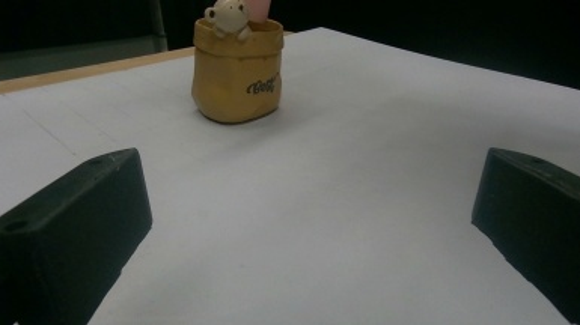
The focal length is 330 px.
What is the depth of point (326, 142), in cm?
28.5
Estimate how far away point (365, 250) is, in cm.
18.6
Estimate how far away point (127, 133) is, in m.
0.272
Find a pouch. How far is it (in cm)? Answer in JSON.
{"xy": [237, 69], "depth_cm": 26.8}
